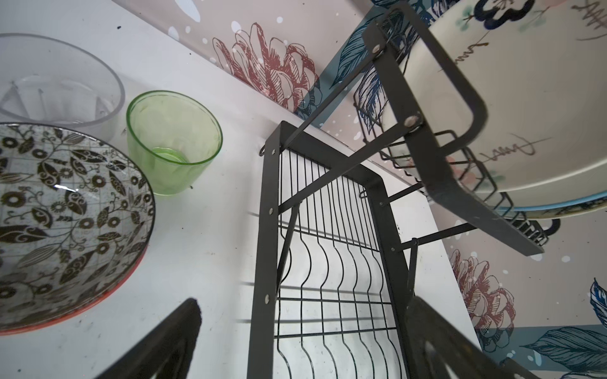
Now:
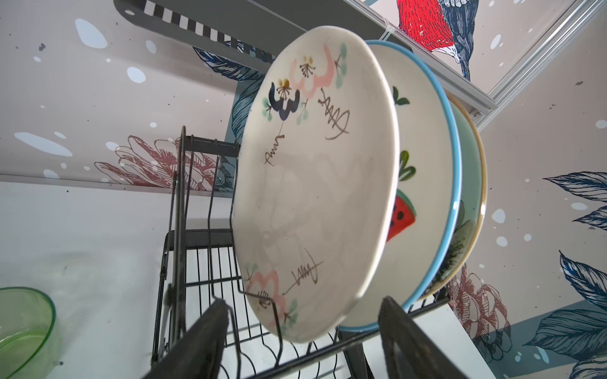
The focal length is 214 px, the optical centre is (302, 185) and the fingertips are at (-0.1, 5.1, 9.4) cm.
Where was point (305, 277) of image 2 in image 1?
[509, 154]
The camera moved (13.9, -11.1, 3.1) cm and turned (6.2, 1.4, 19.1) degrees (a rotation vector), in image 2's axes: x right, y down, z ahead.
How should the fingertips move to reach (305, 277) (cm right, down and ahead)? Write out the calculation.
Match in image 1: (509, 154)
Lens distortion: small
Without the rotation = (509, 154) rotated by (-6.2, -1.4, -19.1) degrees = (477, 116)
Shift in x = 477 - 305 = 172 px
Pixels from centre = 477 - 302 = 175 px
Depth = (focal length * move right - pixels from centre * move ahead) / shift = (214 * 13.9 - 175 * 3.1) / 172 = (2974.6 - 542.5) / 172 = 2432.1 / 172 = 14.1 cm
Right of the camera: about 0.2 cm
Down from the camera: about 5.7 cm
Offset = (right, down, depth) - fingertips = (0.2, 5.7, 14.1) - (-0.1, 5.1, 9.4) = (0.3, 0.6, 4.7) cm
Between the fingers? no
